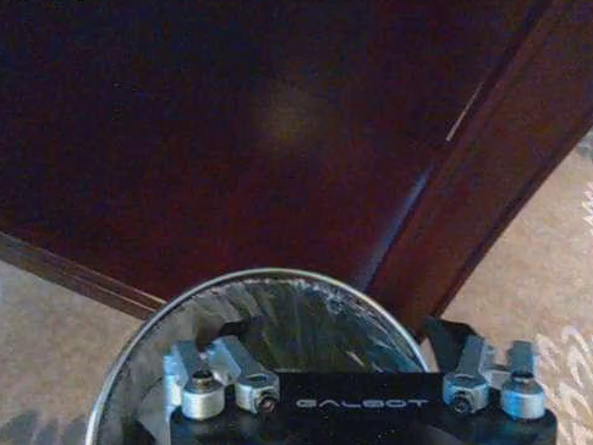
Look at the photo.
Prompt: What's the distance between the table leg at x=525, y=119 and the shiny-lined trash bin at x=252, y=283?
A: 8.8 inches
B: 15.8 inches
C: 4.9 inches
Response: A

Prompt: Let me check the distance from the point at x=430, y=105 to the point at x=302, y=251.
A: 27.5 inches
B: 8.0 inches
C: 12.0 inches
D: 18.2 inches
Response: C

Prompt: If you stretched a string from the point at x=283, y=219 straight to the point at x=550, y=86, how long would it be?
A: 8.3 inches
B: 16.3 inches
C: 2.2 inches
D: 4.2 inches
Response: B

